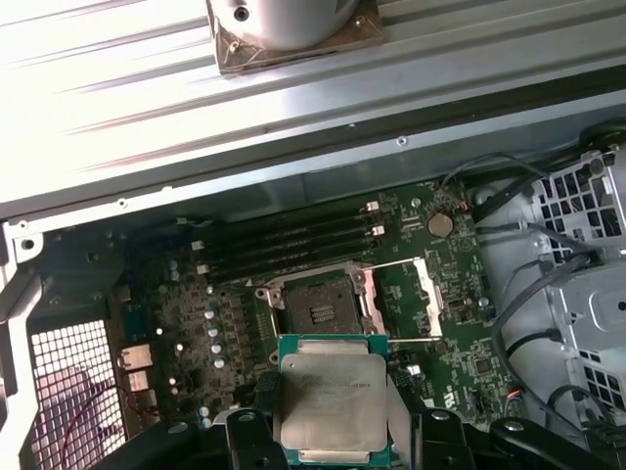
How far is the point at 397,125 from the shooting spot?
0.186m

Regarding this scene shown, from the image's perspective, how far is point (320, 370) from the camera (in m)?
0.159

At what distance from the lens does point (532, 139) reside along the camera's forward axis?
0.277 meters

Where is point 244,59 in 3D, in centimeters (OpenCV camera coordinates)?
(-6.2, -16.8, 36.1)

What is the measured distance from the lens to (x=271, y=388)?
143mm

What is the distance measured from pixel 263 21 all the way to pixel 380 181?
0.173m

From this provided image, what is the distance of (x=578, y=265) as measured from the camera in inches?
10.15

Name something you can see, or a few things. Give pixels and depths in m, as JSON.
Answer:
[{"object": "cpu cover", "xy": [431, 300], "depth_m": 0.325}]

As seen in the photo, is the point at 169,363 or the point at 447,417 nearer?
the point at 447,417

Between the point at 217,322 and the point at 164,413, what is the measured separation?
0.271ft

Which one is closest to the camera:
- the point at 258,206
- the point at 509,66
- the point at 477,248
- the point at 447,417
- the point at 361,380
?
the point at 447,417

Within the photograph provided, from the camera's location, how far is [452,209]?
33.1cm

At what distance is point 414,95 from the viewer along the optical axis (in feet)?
1.187

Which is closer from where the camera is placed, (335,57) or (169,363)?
(169,363)

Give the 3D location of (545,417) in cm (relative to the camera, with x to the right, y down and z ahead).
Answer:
(19.8, 15.1, 32.4)

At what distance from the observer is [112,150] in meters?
0.367

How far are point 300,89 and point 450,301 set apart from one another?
23.5 cm

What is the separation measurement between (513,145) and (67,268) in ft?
1.002
